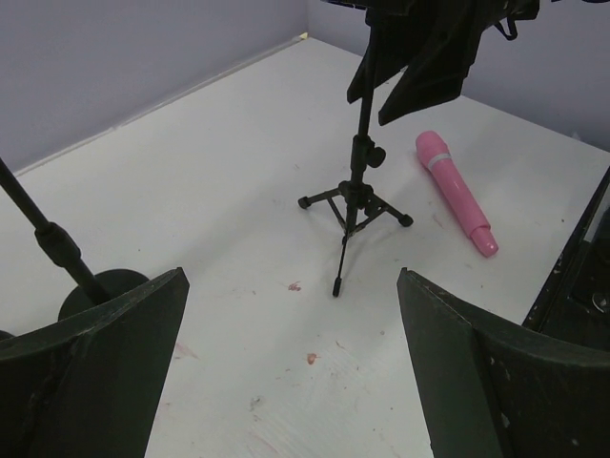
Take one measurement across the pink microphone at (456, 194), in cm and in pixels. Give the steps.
Real span ≈ 3.4 cm
Edges: (447, 200), (468, 188)
Span in pixels = √((468 - 447)² + (200 - 188)²) = 24 px
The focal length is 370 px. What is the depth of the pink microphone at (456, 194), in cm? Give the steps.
Depth = focal length × real span / span in pixels = 370 × 3.4 / 24 = 52.4 cm
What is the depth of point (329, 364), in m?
0.401
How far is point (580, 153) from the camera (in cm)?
63.9
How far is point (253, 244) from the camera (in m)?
0.504
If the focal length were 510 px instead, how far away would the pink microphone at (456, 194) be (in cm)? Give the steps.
Depth = focal length × real span / span in pixels = 510 × 3.4 / 24 = 72.2 cm
